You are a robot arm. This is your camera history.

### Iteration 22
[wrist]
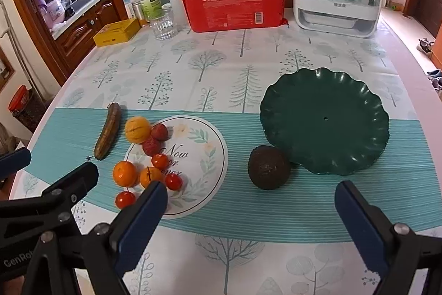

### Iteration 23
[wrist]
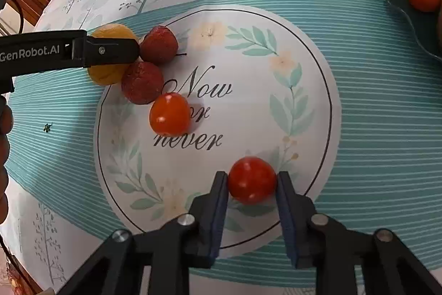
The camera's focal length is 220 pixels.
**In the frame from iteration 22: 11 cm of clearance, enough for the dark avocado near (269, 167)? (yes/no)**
Yes

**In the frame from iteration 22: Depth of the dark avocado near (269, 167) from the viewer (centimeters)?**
29.0 cm

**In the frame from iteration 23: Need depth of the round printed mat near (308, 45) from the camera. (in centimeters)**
15.3 cm

